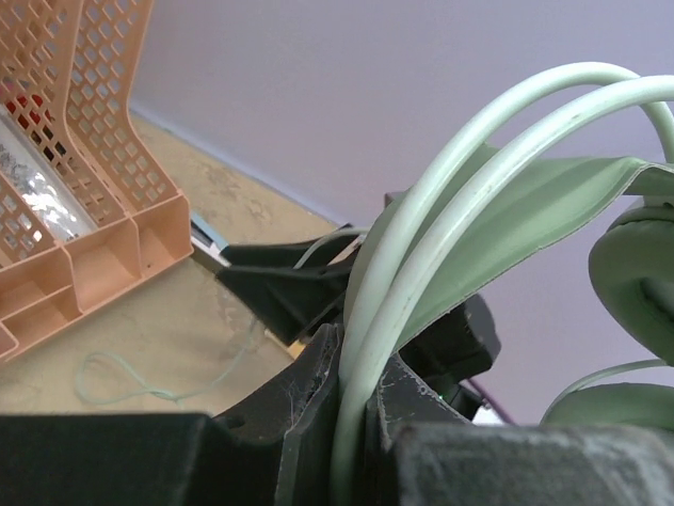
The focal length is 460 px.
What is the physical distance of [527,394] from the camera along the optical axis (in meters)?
0.883

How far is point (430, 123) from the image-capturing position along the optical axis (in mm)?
772

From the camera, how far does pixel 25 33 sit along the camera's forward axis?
0.479m

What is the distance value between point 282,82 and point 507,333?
2.234 feet

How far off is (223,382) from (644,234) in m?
0.545

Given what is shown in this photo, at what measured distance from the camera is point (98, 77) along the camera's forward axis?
56.1 cm

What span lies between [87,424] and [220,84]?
725 mm

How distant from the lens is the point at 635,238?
0.546ft

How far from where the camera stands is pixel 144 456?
0.033 metres

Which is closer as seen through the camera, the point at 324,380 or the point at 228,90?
the point at 324,380

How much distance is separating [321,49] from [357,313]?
0.634 metres

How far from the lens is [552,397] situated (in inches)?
33.16

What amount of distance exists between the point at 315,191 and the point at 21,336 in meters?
0.545

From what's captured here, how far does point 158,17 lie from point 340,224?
1.611ft

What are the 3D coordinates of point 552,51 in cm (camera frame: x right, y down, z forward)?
(32.8, -30.6, 66.6)

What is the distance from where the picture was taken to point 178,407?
1.812 ft

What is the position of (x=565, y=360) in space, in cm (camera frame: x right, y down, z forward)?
(44.5, 20.8, 84.8)

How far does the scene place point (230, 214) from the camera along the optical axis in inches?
29.60

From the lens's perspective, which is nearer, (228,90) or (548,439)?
(548,439)

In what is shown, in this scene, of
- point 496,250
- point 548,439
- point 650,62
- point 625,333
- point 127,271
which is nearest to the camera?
point 548,439

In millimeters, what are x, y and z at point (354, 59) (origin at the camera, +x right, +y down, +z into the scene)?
(27, -282, 668)

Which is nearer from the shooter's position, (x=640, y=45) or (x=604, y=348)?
(x=640, y=45)

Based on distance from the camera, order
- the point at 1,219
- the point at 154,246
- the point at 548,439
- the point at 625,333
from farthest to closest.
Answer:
the point at 625,333 > the point at 154,246 > the point at 1,219 > the point at 548,439
